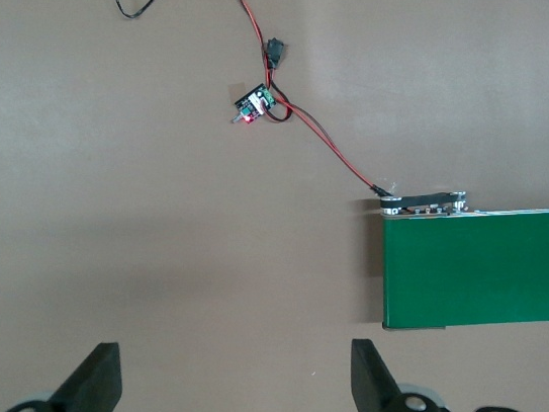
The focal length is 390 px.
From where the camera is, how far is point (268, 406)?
62.0cm

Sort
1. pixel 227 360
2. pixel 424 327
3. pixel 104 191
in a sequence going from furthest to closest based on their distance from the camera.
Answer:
pixel 227 360, pixel 104 191, pixel 424 327

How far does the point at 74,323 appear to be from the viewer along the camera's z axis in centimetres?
59.6

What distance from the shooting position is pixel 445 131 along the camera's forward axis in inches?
22.19

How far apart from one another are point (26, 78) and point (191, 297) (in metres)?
0.397

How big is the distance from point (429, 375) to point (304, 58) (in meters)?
0.515

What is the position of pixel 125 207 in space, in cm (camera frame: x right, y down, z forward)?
(-22.0, 0.1, 57.3)

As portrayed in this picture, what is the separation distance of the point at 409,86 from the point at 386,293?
0.289m

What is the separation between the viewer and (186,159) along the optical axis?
0.564m

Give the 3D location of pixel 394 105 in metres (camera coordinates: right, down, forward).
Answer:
(0.170, -0.142, 0.558)

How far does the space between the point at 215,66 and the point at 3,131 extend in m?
0.325

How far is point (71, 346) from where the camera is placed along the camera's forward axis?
0.601 metres

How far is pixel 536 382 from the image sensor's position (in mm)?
621

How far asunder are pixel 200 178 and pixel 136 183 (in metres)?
0.094

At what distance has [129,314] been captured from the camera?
595mm

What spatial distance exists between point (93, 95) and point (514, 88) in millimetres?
597

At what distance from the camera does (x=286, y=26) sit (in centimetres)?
54.0

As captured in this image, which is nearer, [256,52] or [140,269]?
[256,52]

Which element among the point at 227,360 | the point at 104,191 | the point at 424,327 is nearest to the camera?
the point at 424,327

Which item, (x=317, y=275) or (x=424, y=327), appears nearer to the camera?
(x=424, y=327)

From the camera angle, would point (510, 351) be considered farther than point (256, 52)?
Yes

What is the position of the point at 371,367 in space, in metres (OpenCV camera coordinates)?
(0.031, 0.052, 0.127)

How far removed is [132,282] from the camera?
589 mm
